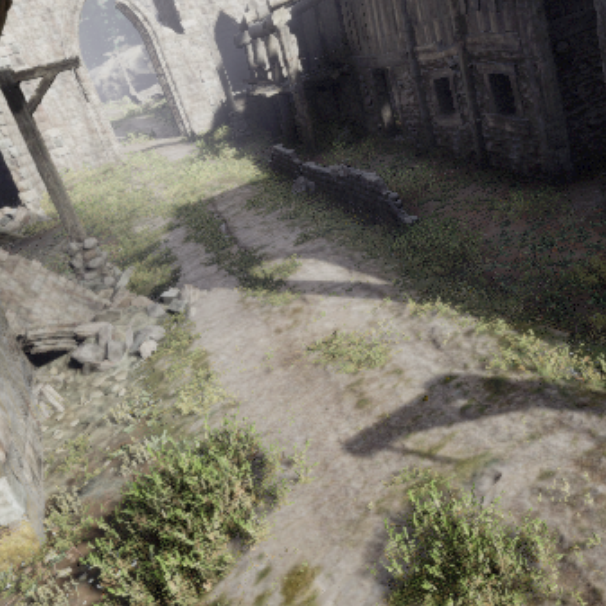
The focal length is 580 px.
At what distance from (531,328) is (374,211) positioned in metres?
6.17

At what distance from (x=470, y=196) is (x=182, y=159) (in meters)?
15.4

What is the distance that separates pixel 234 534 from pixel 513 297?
14.4 ft

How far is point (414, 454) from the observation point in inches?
225

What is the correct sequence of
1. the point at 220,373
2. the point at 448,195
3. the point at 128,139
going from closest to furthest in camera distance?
1. the point at 220,373
2. the point at 448,195
3. the point at 128,139

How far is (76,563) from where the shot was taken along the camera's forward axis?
243 inches

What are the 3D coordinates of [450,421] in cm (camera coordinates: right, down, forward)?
(155, 120, 592)

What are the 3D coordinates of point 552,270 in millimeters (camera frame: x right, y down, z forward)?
(3677, -489, 8024)

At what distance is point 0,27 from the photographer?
382 inches

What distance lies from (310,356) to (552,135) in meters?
6.79

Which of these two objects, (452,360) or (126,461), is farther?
(126,461)

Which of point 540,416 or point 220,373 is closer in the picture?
point 540,416

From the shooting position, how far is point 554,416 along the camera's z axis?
17.9 ft

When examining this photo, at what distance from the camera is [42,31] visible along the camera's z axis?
26.0 m

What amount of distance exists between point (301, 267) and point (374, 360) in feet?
12.9

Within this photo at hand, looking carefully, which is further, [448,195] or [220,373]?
[448,195]

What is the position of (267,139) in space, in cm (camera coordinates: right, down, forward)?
(-139, -697, 2395)

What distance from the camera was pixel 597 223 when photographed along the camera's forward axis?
29.2 feet

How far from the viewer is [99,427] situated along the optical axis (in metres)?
8.33

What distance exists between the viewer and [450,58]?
1313 cm

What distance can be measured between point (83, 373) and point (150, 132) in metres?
26.2

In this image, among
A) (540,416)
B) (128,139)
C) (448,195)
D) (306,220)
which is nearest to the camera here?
(540,416)

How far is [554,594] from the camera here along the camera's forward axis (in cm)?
405
